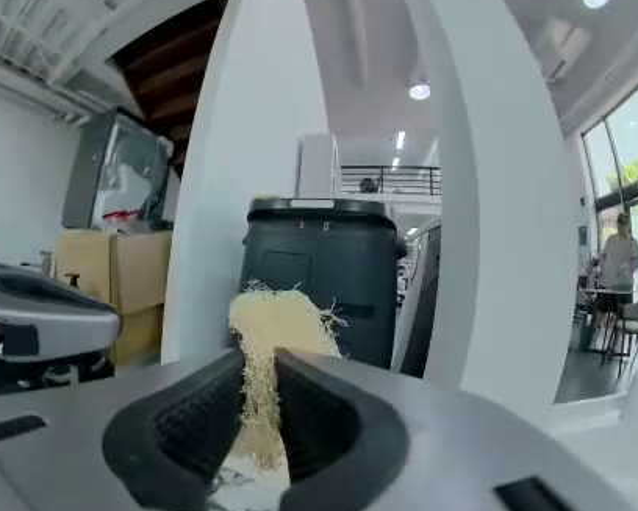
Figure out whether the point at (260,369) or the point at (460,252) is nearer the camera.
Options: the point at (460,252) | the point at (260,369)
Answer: the point at (260,369)
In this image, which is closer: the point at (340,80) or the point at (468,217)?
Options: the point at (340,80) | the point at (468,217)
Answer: the point at (468,217)
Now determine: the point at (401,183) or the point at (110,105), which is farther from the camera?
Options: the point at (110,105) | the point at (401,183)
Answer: the point at (401,183)
